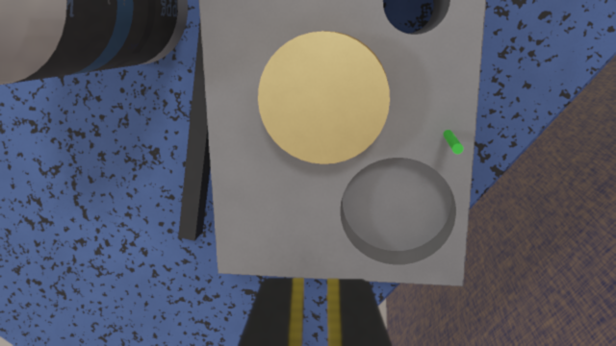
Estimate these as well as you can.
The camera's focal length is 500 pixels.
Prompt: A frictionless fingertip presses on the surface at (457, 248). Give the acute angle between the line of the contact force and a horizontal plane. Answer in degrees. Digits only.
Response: 90

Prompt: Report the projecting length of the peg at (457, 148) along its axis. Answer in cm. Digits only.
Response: 2.8

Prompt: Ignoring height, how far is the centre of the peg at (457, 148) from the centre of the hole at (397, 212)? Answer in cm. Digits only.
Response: 4.2

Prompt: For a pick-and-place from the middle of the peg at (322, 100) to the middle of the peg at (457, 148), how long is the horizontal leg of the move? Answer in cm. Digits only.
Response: 5.5

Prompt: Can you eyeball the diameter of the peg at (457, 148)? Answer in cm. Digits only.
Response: 0.4

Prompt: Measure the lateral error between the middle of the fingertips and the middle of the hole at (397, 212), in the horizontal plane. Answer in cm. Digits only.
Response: 3.8

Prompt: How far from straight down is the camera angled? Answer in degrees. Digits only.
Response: 18

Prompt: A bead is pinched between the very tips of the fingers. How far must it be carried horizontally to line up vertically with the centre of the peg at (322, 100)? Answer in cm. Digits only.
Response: 2.5

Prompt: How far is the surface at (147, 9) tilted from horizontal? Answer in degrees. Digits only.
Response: 90

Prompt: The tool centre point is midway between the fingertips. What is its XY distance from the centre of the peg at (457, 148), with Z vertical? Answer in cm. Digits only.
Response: 4.3

